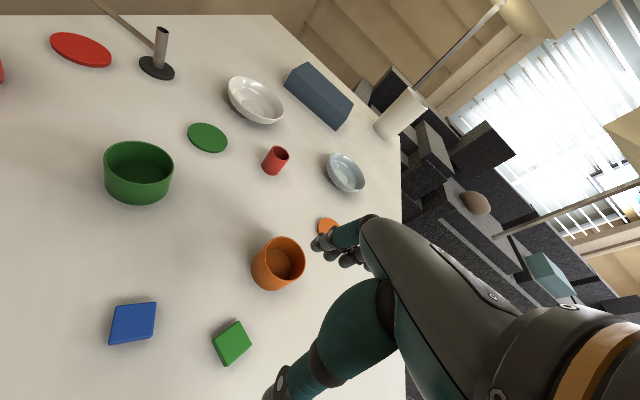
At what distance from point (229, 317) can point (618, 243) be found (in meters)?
4.28

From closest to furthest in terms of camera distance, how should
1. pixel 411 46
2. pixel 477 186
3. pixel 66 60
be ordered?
1. pixel 66 60
2. pixel 477 186
3. pixel 411 46

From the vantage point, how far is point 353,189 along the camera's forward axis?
0.56 m

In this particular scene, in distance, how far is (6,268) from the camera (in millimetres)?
205

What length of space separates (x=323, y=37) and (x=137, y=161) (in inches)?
107.45

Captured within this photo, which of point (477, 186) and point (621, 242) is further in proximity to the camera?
point (621, 242)

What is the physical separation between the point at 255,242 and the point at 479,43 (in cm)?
278.0

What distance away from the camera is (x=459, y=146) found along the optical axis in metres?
1.77

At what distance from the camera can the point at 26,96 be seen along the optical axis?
0.935 feet

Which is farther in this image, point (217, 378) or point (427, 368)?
point (217, 378)

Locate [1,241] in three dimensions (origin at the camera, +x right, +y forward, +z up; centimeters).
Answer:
(-29.9, 21.1, -3.9)

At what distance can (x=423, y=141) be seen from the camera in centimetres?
151.5

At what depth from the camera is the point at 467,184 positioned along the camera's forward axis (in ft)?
6.79

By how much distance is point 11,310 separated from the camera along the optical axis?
0.638 ft

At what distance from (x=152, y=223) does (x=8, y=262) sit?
0.372 feet

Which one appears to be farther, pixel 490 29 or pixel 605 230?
pixel 605 230

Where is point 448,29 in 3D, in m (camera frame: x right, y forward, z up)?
(1.219, 2.133, 1.618)

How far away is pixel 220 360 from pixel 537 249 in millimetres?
3129

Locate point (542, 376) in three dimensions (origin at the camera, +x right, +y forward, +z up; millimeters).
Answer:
(45, 45, -35)

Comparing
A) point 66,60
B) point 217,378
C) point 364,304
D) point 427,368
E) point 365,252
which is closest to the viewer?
point 427,368

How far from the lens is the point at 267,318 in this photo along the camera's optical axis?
1.033ft

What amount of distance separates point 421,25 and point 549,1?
142.3cm

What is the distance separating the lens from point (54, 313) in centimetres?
20.7
